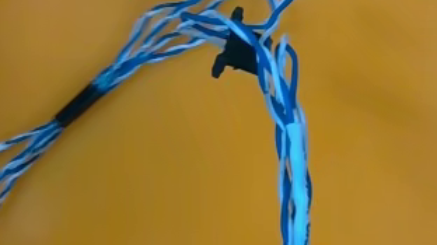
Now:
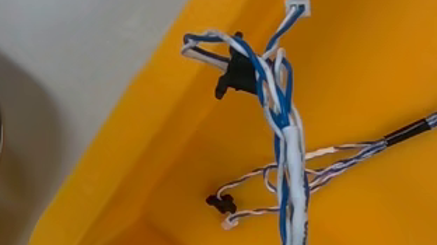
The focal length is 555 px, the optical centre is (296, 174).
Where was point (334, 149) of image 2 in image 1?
[4, 145]
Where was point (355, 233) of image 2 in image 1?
[71, 241]
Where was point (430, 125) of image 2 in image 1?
[103, 89]
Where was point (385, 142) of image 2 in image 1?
[58, 122]
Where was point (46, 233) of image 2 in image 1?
out of view
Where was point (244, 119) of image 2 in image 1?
out of view
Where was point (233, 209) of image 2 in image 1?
out of view
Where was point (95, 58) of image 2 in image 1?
out of view
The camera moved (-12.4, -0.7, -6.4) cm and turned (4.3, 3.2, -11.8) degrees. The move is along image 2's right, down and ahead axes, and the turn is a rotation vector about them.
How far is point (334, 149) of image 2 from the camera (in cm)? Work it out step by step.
In image 1: (4, 145)
Lens distortion: small
With the camera's turn undone = (4, 145) rotated by (-4.3, -3.2, 11.8) degrees = (-27, 122)
Parallax in x = -27 - 334 = -361 px
Pixels from centre = -27 - 296 = -323 px
Depth = (focal length · move right - pixels from centre · move ahead) / parallax = (555 · (-12.4) - (-323) · (-6.4)) / (-361) = (-6882 - 2067.2) / (-361) = -8949.2 / (-361) = 24.8 cm
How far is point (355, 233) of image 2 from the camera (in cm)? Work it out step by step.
In image 1: (71, 241)
Lens distortion: small
With the camera's turn undone = (71, 241) rotated by (-4.3, -3.2, 11.8) degrees = (18, 233)
Parallax in x = 18 - 355 = -337 px
Pixels from centre = 18 - 296 = -278 px
Depth = (focal length · move right - pixels from centre · move ahead) / parallax = (555 · (-12.4) - (-278) · (-6.4)) / (-337) = (-6882 - 1779.2) / (-337) = -8661.2 / (-337) = 25.7 cm
